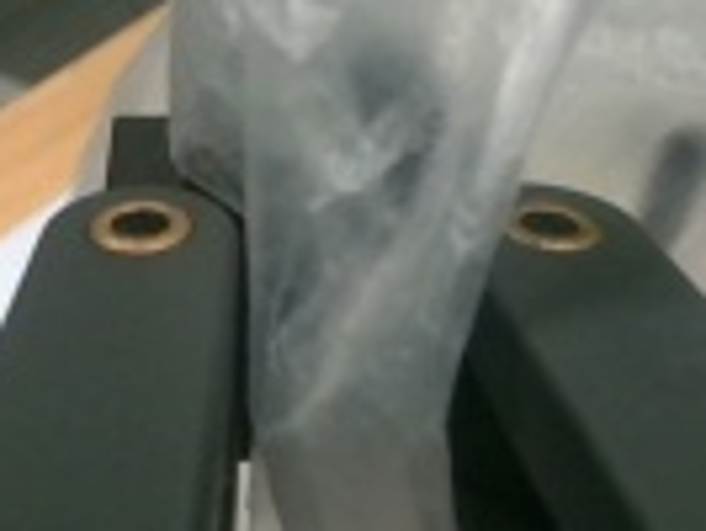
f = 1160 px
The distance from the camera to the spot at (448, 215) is 3.3 inches.
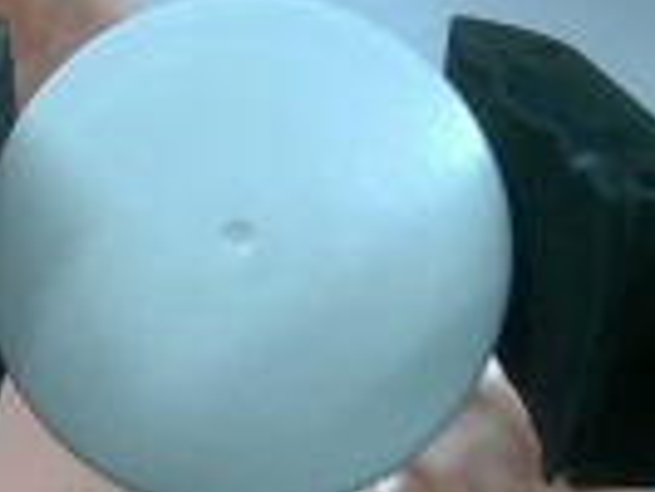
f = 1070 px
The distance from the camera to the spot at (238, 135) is 3.7 inches.
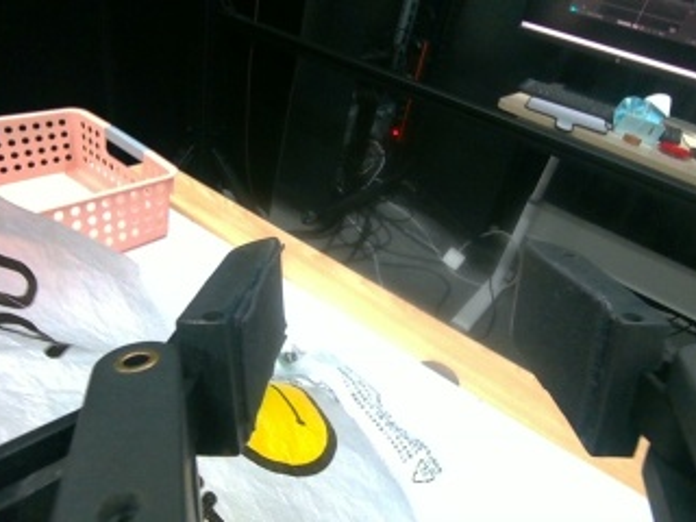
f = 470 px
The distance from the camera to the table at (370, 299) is 22.3 inches.
